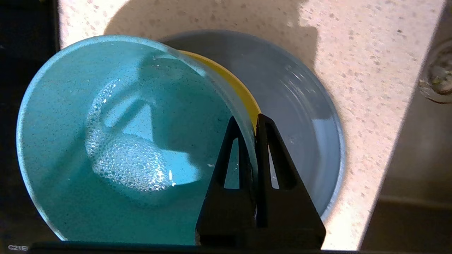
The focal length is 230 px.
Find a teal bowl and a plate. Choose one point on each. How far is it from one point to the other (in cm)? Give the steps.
Teal bowl: at (128, 107), depth ≈ 16.6 cm
Plate: at (286, 88), depth ≈ 18.2 cm
Gap in the image plane ≈ 12.0 cm
Depth gap = 18.2 − 16.6 = 1.6 cm
Total distance = √(gap in the image plane² + depth gap²) = √(12.0² + 1.6²) = 12.1 cm
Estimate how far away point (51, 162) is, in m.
0.151
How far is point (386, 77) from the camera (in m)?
0.193
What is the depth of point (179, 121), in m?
0.167
